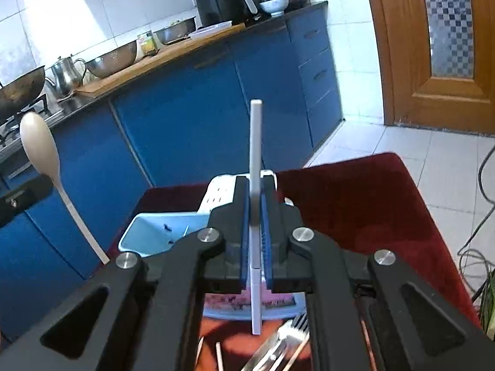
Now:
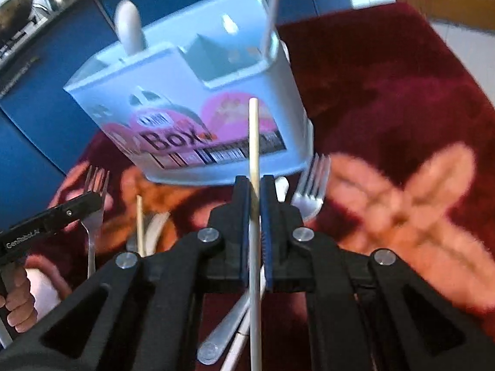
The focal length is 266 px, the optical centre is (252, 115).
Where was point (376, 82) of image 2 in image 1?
[368, 244]
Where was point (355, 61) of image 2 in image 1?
[352, 222]
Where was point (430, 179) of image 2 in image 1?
hidden
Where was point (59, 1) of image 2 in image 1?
[69, 82]
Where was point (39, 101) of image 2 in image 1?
hidden
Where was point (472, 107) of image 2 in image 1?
[439, 262]
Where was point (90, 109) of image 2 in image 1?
hidden
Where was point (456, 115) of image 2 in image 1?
[425, 271]
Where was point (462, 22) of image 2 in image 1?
[446, 126]
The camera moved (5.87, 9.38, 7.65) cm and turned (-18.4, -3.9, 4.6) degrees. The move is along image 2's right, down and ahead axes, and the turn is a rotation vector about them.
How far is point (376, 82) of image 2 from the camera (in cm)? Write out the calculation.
Match in image 1: (368, 244)
Lens distortion: too large to triangulate
Depth ~ 26.1 cm
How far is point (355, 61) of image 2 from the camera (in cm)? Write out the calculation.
Match in image 1: (352, 222)
Lens distortion: too large to triangulate
Depth ~ 29.8 cm
